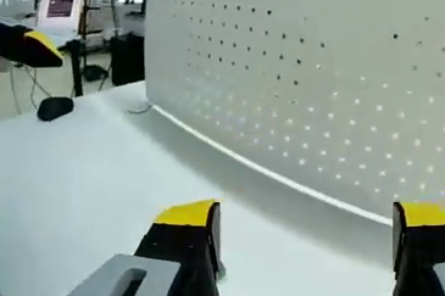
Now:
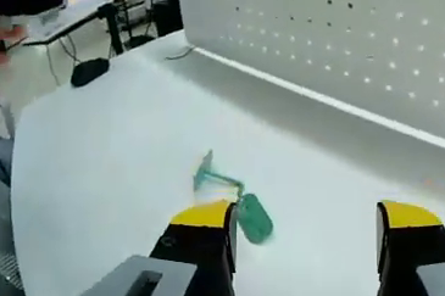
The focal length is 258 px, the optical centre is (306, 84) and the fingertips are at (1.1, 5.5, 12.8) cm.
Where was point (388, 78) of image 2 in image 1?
[339, 150]
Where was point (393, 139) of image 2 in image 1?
[324, 210]
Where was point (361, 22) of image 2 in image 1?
[309, 101]
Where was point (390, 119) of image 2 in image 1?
[324, 193]
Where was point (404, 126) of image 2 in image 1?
[335, 199]
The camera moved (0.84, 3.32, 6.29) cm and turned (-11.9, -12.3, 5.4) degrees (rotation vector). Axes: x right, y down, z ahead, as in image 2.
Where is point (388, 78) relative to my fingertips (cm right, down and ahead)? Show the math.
Same point in image 1: (339, 150)
Lens distortion: too large to triangulate
Estimated depth ≈ 25.6 cm
Right of the camera ≈ 8.4 cm
Down from the camera ≈ -0.6 cm
From the fingertips = (right, down, depth) - fingertips = (8.4, -0.6, 25.6) - (1.1, 5.5, 12.8) = (7.3, -6.1, 12.8) cm
Between the fingers? no
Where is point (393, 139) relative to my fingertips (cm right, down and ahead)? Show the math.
Same point in image 1: (324, 210)
Lens distortion: too large to triangulate
Estimated depth ≈ 26.0 cm
Right of the camera ≈ 9.2 cm
Down from the camera ≈ 5.9 cm
From the fingertips = (right, down, depth) - fingertips = (9.2, 5.9, 26.0) - (1.1, 5.5, 12.8) = (8.1, 0.4, 13.2) cm
Between the fingers? no
